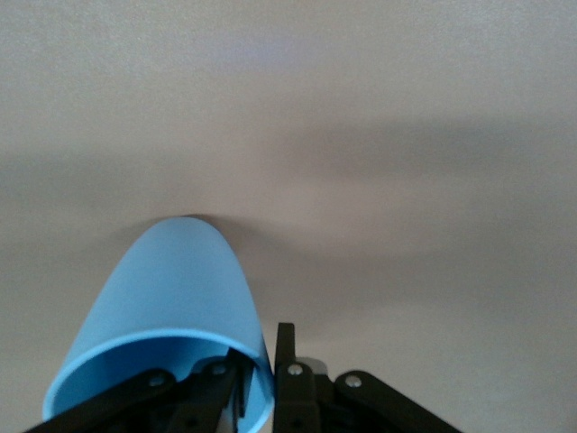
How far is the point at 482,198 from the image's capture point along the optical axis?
211mm

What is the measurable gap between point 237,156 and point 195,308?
0.101 meters

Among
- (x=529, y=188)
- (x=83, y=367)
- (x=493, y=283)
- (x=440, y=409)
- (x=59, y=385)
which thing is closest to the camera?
(x=59, y=385)

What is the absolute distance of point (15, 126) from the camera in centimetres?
19.1

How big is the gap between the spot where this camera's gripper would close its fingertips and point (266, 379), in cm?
3.5

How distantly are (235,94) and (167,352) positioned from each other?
139 mm

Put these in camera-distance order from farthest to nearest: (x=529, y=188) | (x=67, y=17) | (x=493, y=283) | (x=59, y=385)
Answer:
(x=493, y=283) > (x=529, y=188) > (x=67, y=17) > (x=59, y=385)

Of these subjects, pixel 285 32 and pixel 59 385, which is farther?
pixel 285 32

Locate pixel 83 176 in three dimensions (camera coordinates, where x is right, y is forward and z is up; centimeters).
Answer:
(-12.1, 20.1, 2.4)

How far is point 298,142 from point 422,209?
0.283ft

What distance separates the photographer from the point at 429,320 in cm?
24.3

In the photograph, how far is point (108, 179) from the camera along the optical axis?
0.664 ft

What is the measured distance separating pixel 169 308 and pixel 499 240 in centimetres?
20.3

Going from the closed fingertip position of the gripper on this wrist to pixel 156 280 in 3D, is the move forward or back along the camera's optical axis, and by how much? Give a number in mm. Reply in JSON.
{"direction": "back", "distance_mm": 26}

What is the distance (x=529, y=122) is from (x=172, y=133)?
0.660ft

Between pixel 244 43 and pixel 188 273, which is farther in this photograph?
pixel 244 43

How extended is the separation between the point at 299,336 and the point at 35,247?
7.12 inches

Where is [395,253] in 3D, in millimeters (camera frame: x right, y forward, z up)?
(67, 224, -23)

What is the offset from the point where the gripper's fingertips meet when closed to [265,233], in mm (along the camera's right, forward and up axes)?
(-5, 53, 50)

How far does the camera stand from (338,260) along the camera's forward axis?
0.736 ft

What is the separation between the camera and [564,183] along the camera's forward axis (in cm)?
20.9

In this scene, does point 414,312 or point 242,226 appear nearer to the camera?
point 242,226

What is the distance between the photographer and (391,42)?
0.590ft

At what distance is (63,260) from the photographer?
0.723ft

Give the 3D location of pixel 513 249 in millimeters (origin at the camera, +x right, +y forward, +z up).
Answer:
(144, 224, -20)

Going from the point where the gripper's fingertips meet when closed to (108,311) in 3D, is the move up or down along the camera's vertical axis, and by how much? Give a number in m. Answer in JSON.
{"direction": "up", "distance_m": 0.026}

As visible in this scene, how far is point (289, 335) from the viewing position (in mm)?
144
